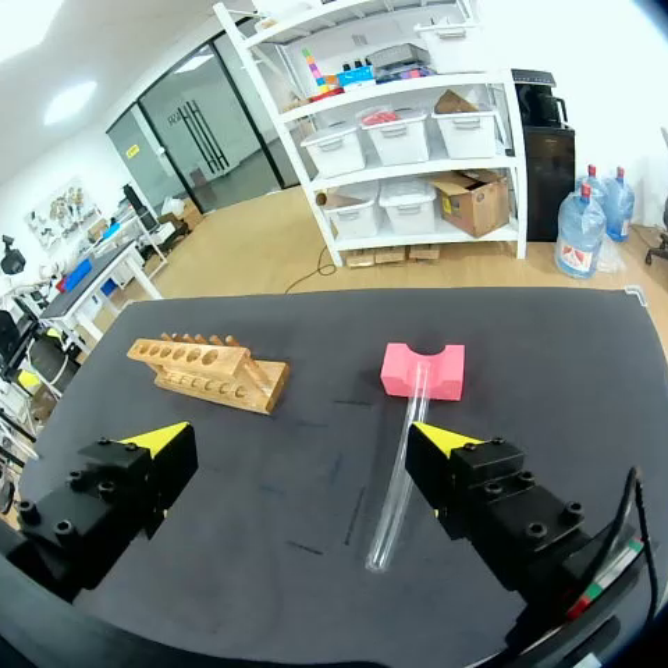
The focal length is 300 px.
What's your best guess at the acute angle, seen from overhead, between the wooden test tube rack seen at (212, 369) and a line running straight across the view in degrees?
13 deg
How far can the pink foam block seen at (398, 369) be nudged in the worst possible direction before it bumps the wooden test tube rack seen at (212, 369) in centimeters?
12.4 cm
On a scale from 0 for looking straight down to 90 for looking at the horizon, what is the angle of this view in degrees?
45 deg
